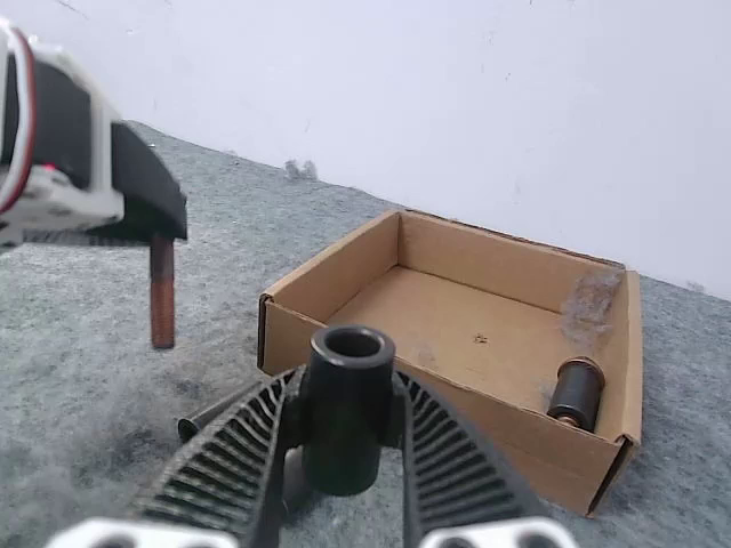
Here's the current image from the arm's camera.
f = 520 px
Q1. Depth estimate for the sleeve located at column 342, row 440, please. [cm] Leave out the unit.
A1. 11.4

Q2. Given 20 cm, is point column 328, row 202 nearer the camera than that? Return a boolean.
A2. False

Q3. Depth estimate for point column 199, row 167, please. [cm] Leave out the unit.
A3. 54.3

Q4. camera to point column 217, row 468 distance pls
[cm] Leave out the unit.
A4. 8.9

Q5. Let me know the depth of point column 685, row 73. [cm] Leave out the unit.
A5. 36.2

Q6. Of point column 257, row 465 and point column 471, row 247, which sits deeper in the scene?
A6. point column 471, row 247

